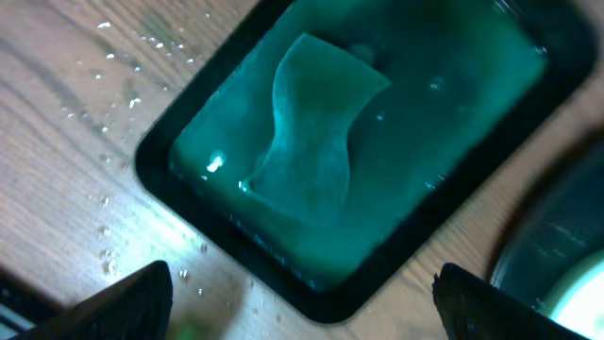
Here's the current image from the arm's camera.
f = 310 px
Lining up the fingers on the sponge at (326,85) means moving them 2 cm right and 3 cm up.
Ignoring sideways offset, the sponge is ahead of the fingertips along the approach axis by 13 cm.
